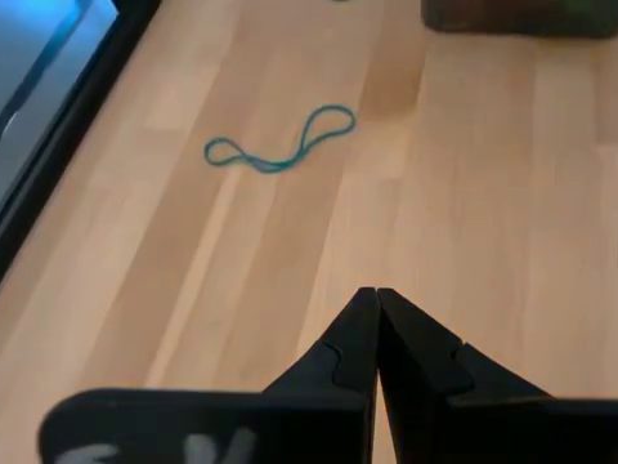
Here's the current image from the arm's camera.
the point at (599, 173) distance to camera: 30 centimeters
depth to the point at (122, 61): 42 centimeters
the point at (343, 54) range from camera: 38 centimeters
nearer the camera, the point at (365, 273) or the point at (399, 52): the point at (365, 273)
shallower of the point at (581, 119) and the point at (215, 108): the point at (581, 119)
